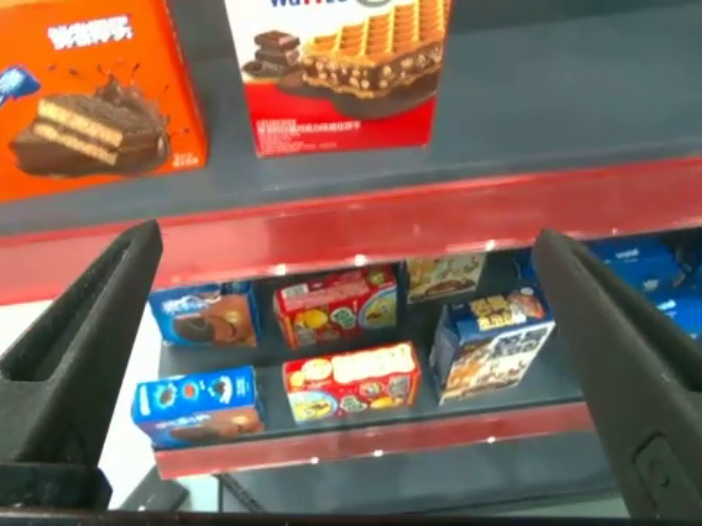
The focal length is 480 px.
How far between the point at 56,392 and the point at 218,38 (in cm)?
29.7

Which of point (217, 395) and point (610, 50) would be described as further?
point (217, 395)

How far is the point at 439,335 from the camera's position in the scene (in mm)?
509

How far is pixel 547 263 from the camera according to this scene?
12.1cm

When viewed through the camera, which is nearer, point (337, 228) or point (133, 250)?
point (133, 250)

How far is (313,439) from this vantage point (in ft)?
1.769

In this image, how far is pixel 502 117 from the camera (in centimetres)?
27.4

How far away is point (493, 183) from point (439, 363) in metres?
0.315

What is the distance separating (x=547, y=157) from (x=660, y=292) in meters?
0.376

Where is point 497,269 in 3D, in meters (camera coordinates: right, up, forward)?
(0.199, -0.009, 0.671)

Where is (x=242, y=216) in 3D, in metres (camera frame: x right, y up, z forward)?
(-0.056, 0.024, 0.243)

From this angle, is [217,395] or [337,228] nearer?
[337,228]

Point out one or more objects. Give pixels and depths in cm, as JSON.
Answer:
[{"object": "wafer box", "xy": [338, 73], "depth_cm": 22.1}, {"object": "orange box", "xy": [18, 101], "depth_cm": 20.3}]

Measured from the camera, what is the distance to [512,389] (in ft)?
1.850

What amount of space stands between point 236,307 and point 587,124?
42.1cm

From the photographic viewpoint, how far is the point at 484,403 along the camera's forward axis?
0.556 m

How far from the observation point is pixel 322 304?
1.841ft

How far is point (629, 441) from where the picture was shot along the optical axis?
92 mm
